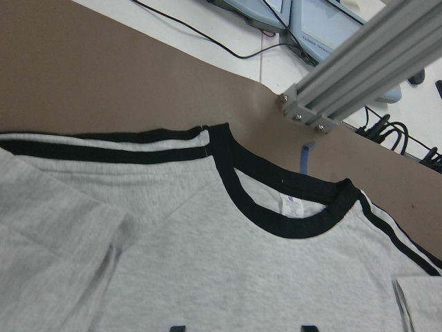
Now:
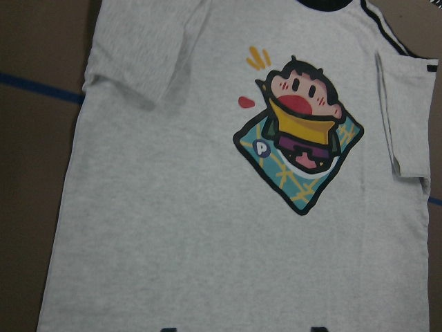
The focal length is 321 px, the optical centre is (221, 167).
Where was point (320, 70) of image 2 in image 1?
out of view
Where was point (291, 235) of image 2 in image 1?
out of view
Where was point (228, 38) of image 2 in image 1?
out of view
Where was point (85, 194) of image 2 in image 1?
out of view
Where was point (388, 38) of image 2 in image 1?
[405, 249]
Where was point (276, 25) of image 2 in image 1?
[236, 291]
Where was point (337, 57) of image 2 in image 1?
[340, 311]
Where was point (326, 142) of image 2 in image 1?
out of view
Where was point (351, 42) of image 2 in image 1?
[358, 275]
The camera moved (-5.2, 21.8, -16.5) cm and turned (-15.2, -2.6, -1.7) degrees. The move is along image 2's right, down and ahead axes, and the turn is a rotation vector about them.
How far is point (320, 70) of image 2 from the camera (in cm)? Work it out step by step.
Match in image 1: out of view, so can't triangulate
Depth ≈ 45.6 cm
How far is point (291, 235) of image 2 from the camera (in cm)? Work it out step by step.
Match in image 1: out of view, so can't triangulate
Depth ≈ 39.5 cm
